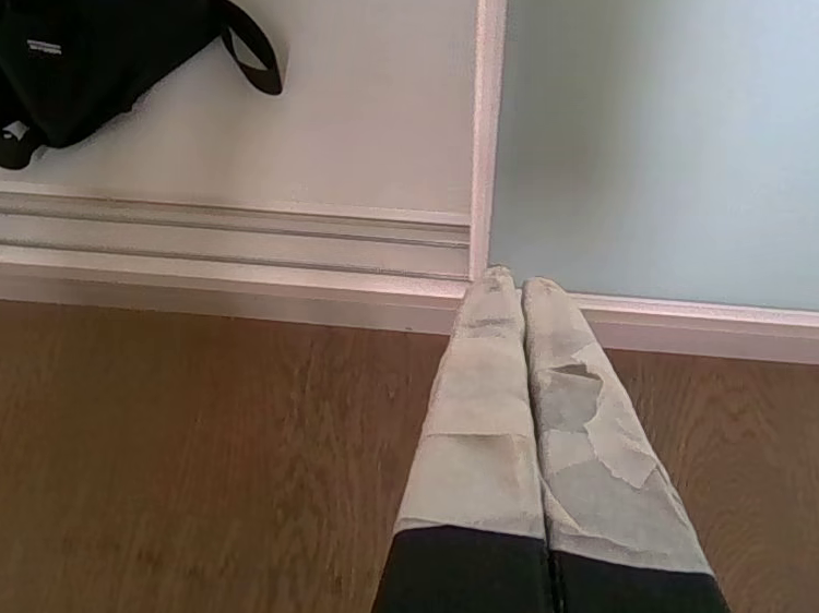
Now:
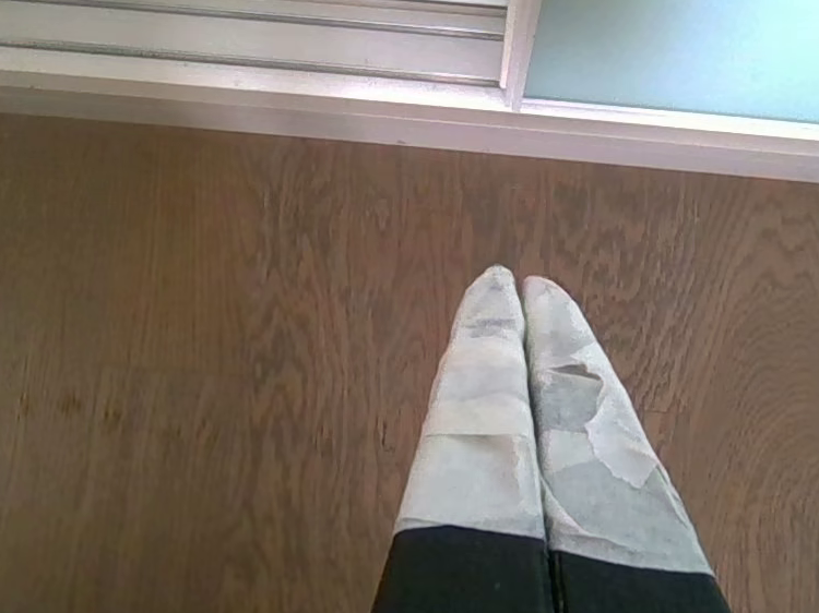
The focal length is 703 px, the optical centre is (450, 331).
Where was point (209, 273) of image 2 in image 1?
[243, 432]
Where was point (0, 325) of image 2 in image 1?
[58, 475]
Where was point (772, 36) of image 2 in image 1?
[682, 235]
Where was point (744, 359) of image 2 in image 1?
[705, 505]
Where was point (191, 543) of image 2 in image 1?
out of view
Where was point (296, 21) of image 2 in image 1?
[331, 236]
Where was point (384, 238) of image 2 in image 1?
[393, 403]
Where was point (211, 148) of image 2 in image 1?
[254, 333]
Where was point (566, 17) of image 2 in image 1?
[532, 224]
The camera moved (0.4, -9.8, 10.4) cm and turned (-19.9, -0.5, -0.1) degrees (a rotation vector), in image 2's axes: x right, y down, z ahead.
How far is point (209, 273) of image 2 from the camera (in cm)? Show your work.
In image 1: (243, 432)
Lens distortion: small
With the camera's turn undone = (243, 432) rotated by (19.9, 0.5, 0.1) degrees = (248, 185)
Parallax in y = 185 - 273 = -88 px
Pixels from centre = 185 - 331 = -146 px
Depth = (focal length · move down - pixels from centre · move ahead) / parallax = (703 · (-9.8) - (-146) · 10.4) / (-88) = (-6889.4 - (-1518.4)) / (-88) = -5371 / (-88) = 61.0 cm
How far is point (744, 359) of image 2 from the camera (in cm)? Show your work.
In image 1: (705, 505)
Lens distortion: small
With the camera's turn undone = (705, 505) rotated by (19.9, 0.5, 0.1) degrees = (706, 258)
Parallax in y = 258 - 359 = -101 px
Pixels from centre = 258 - 331 = -73 px
Depth = (focal length · move down - pixels from centre · move ahead) / parallax = (703 · (-9.8) - (-73) · 10.4) / (-101) = (-6889.4 - (-759.2)) / (-101) = -6130.2 / (-101) = 60.7 cm
